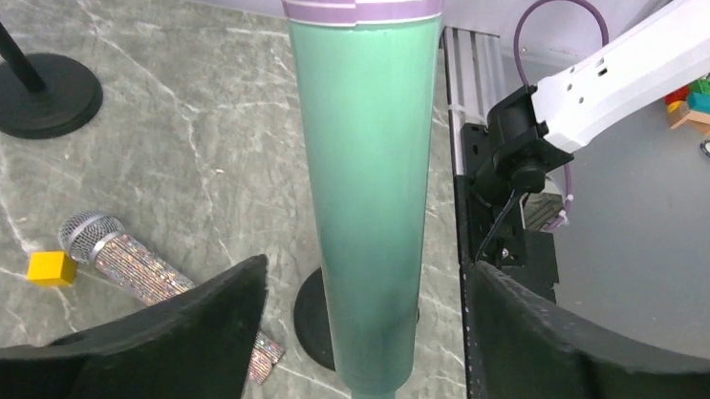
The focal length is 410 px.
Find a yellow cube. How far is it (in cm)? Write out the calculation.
Pixel: (51, 266)
Edge pixels: (51, 251), (51, 286)
Span in the image = 286 - 251 = 35 px
True span ≈ 3.2 cm
Depth = focal length · true span / span in the image = 410 · 3.2 / 35 = 37.5 cm
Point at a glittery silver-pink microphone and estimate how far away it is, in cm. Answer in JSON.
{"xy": [124, 260], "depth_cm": 36.0}
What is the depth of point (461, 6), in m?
0.620
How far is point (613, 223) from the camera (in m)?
0.553
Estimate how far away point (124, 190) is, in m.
0.429
